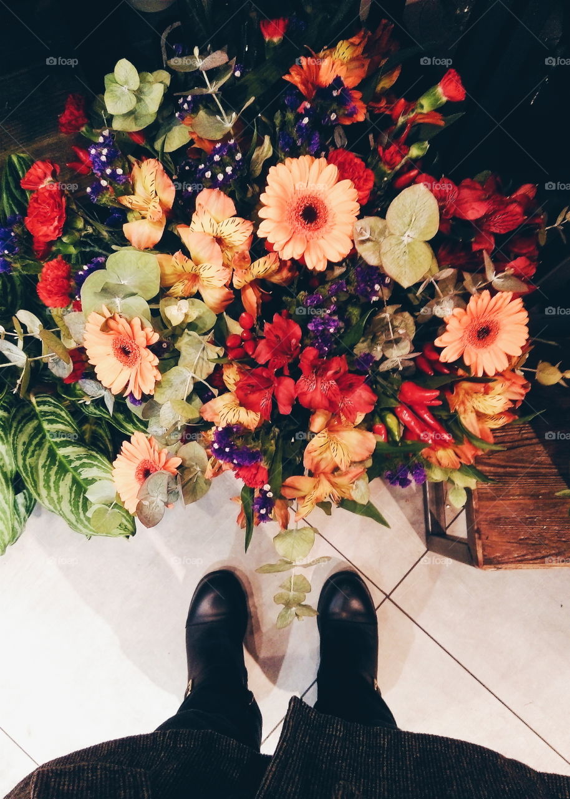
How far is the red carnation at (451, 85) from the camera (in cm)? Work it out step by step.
Edges: (448, 69), (461, 101)
Real size ≈ 4.3 cm
Apparent size = √((461 − 448)² + (101 − 69)²) = 35 px
Focal length ≈ 500 px
Depth = focal length × real size ÷ apparent size = 500 × 4.3 ÷ 35 = 61.4 cm
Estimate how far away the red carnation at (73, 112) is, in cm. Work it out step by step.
Edges: (73, 93), (73, 134)
Real size ≈ 5.8 cm
Apparent size = 134 − 93 = 41 px
Depth = focal length × real size ÷ apparent size = 500 × 5.8 ÷ 41 = 70.7 cm
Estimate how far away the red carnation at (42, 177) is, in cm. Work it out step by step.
Edges: (20, 183), (58, 167)
Real size ≈ 5.9 cm
Apparent size = √((58 − 20)² + (183 − 167)²) = 41 px
Depth = focal length × real size ÷ apparent size = 500 × 5.9 ÷ 41 = 72.0 cm
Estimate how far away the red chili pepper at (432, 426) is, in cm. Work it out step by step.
Edges: (416, 404), (448, 443)
Real size ≈ 7.2 cm
Apparent size = √((448 − 416)² + (443 − 404)²) = 50 px
Depth = focal length × real size ÷ apparent size = 500 × 7.2 ÷ 50 = 72.0 cm
